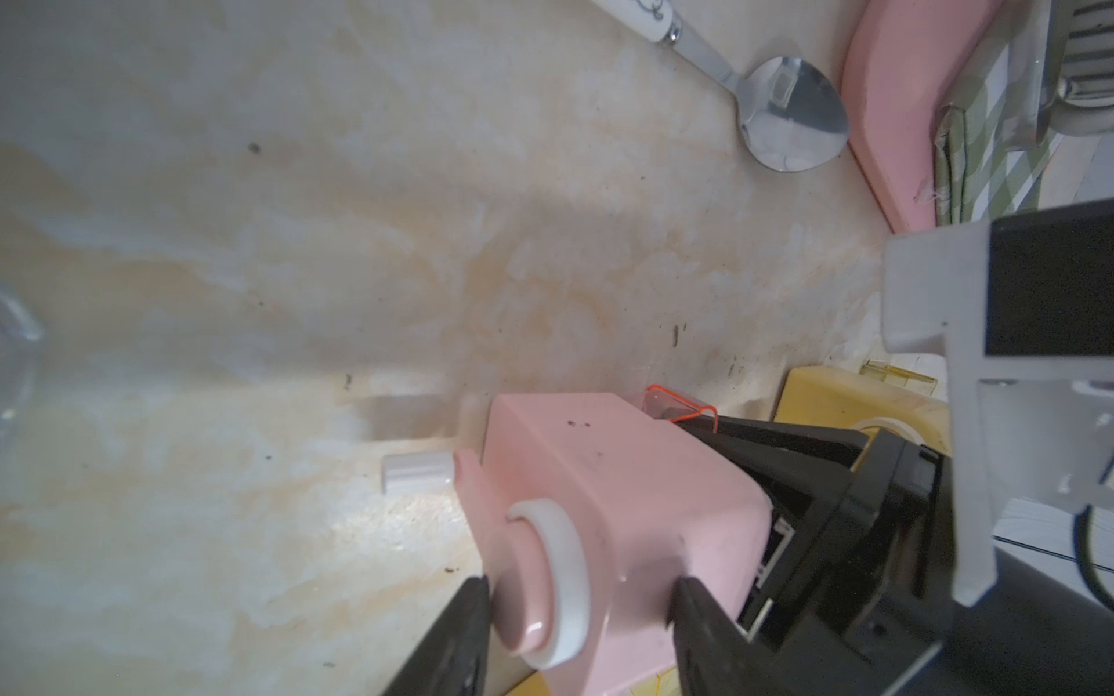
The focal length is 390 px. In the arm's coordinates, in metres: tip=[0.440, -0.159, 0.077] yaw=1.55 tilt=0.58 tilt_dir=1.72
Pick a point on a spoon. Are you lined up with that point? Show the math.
Spoon: pixel (795, 129)
Going straight down, the gripper lands at: (564, 579)
Error right in the image: about 0.138 m
Error up in the image: about 0.105 m
Image right, in the arm's axes = (cos(yaw), sin(yaw)) = (cos(1.55), sin(1.55)) = (0.021, 1.000)
Image up, in the arm's axes = (-sin(yaw), cos(yaw)) = (-1.000, 0.021)
Move = error right * image right + error up * image up = 0.138 * (0.021, 1.000) + 0.105 * (-1.000, 0.021) = (-0.102, 0.140) m
Target = tip + move = (0.440, -0.159) + (-0.102, 0.140) = (0.338, -0.019) m
Length of the move = sqrt((-0.102)^2 + 0.140^2) = 0.173 m
Lined up (within 0.02 m)? 0.173 >= 0.02, so no
